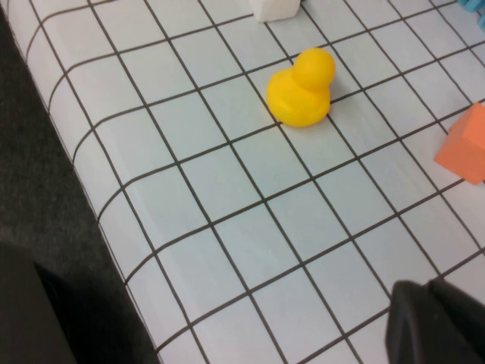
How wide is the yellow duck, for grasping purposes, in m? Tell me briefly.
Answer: That'd be about 0.05 metres.
